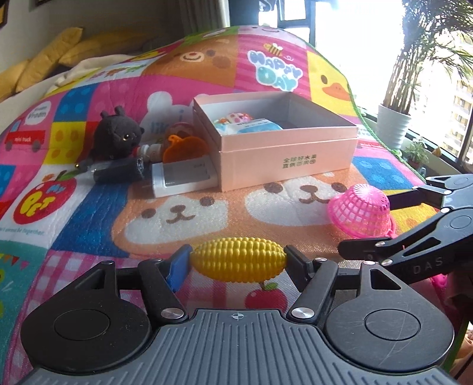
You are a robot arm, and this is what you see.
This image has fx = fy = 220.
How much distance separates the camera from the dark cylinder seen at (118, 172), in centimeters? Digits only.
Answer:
26.4
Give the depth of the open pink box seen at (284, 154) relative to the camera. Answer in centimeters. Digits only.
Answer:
24.5
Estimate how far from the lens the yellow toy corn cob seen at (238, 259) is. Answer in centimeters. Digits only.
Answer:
12.4
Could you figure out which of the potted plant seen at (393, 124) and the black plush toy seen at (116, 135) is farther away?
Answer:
potted plant
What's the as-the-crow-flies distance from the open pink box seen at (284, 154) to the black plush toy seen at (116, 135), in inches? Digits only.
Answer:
9.5
